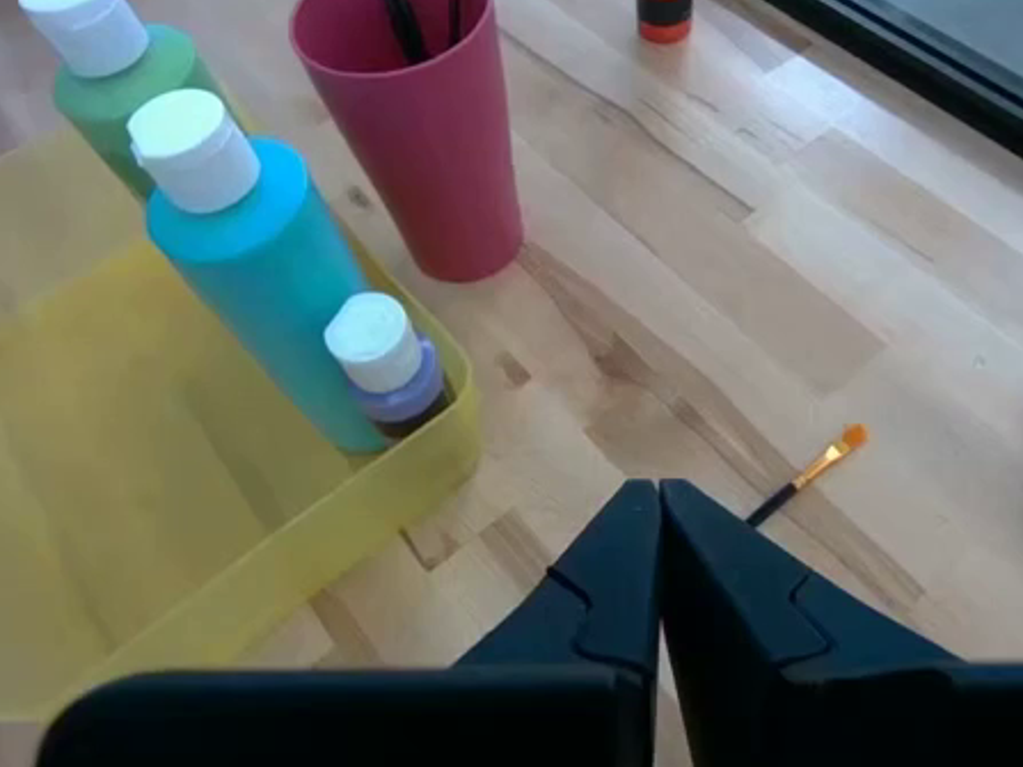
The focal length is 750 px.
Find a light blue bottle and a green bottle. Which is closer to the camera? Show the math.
Light blue bottle: at (241, 225), depth ~ 21.0 cm
Green bottle: at (133, 62), depth ~ 24.6 cm
Compare the depths: 21.0 < 24.6
Closer: light blue bottle
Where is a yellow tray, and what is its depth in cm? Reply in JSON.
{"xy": [138, 507], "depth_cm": 32.4}
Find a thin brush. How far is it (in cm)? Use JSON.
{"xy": [857, 433], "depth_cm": 31.6}
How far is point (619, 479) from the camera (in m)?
0.31
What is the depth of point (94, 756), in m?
0.04
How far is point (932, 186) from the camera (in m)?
0.38
